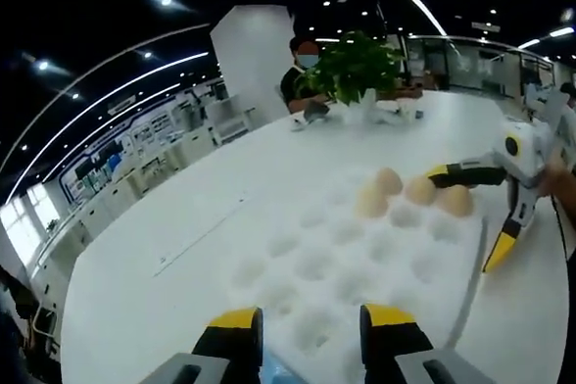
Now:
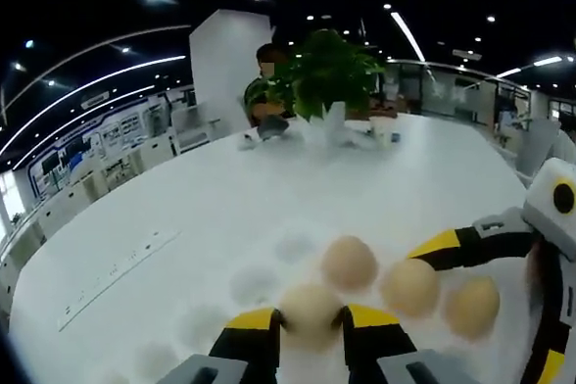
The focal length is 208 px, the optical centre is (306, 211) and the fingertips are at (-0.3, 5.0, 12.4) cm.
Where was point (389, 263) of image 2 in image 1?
[409, 182]
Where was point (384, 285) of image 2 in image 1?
[406, 192]
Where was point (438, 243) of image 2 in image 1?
[435, 171]
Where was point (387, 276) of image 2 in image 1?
[407, 188]
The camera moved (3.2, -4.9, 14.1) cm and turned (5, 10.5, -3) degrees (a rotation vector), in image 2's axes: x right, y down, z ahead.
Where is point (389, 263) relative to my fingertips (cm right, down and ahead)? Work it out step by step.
Same point in image 1: (409, 182)
Lens distortion: too large to triangulate
Depth by eye ≈ 15.1 cm
Right of the camera ≈ 6.5 cm
Down from the camera ≈ 4.1 cm
From the fingertips = (right, down, depth) − fingertips = (6.5, 4.1, 15.1) − (-0.3, 5.0, 12.4) = (6.8, -0.9, 2.7) cm
Would the fingertips close on that exact spot? no
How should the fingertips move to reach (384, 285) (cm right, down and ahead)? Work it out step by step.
Same point in image 1: (406, 192)
Lens distortion: too large to triangulate
Depth by eye ≈ 13.0 cm
Right of the camera ≈ 5.4 cm
Down from the camera ≈ 5.1 cm
From the fingertips = (right, down, depth) − fingertips = (5.4, 5.1, 13.0) − (-0.3, 5.0, 12.4) = (5.7, 0.1, 0.6) cm
Would the fingertips close on that exact spot? no
